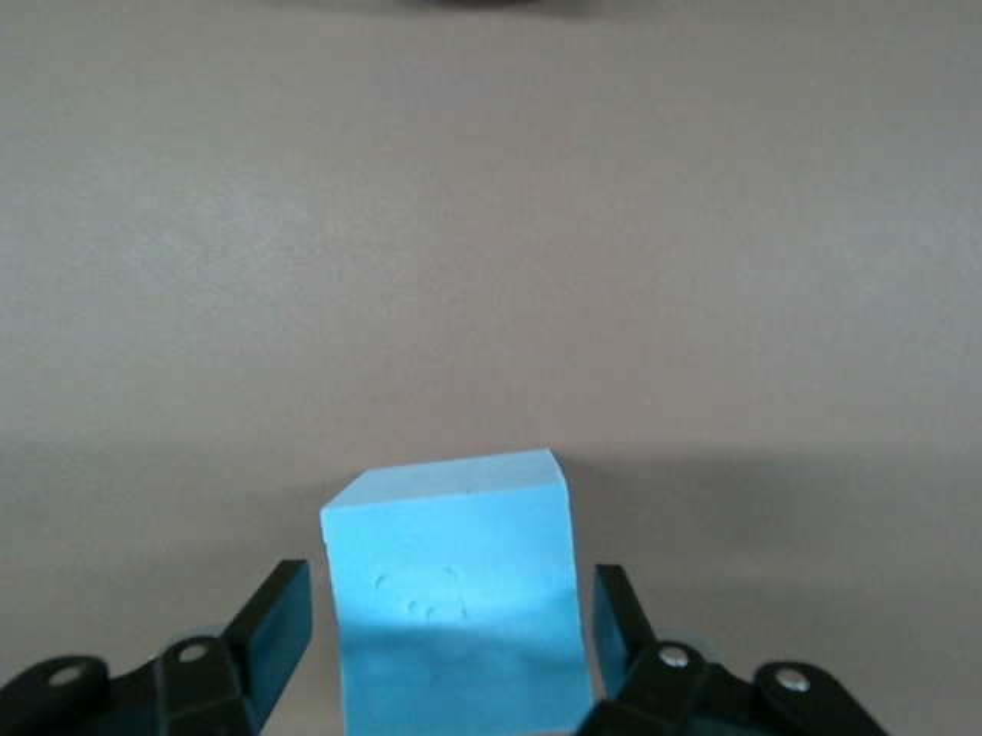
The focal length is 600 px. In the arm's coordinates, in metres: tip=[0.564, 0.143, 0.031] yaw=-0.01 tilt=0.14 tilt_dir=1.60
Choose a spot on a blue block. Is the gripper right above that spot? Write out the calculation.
Blue block: at (453, 597)
Going straight down, the gripper lands at: (455, 586)
Offset right in the picture ≈ 0.001 m
Offset up in the picture ≈ 0.006 m
Picture right, in the arm's axes = (cos(yaw), sin(yaw)) = (cos(-0.01), sin(-0.01)) = (1.000, -0.010)
Picture up, in the arm's axes = (-sin(yaw), cos(yaw)) = (0.010, 1.000)
Move = offset right * picture right + offset up * picture up = 0.001 * (1.000, -0.010) + 0.006 * (0.010, 1.000) = (0.001, 0.006) m
Goal = tip + move = (0.564, 0.143) + (0.001, 0.006) = (0.565, 0.149) m
Length of the move = sqrt(0.001^2 + 0.006^2) = 0.006 m
Lined up (within 0.02 m)? 0.006 < 0.02, so yes
